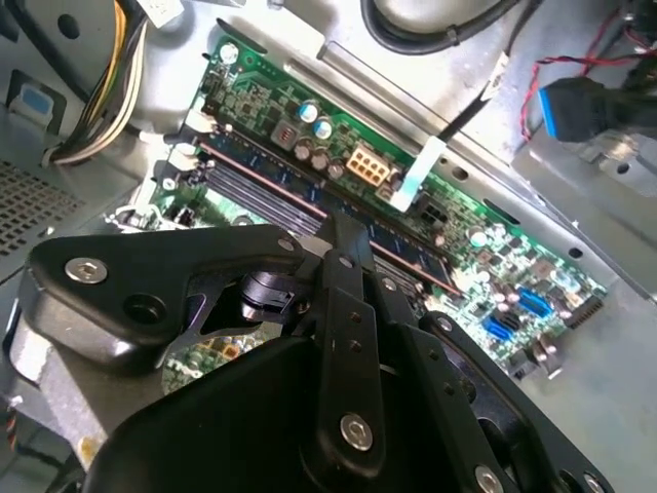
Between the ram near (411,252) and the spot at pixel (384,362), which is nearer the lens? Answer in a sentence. The spot at pixel (384,362) and the ram near (411,252) differ in depth, and the closer of them is the spot at pixel (384,362).
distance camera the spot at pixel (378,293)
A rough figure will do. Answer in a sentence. Seen from the camera, the spot at pixel (378,293) lies at a depth of 0.12 metres.
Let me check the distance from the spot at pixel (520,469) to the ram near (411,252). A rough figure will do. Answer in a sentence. The spot at pixel (520,469) and the ram near (411,252) sit about 0.12 metres from each other.
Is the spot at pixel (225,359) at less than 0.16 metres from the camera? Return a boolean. False
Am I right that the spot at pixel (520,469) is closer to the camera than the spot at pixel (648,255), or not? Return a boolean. True
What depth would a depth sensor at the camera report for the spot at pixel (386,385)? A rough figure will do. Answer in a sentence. From the viewpoint of this photo, the spot at pixel (386,385) is 0.09 metres away.
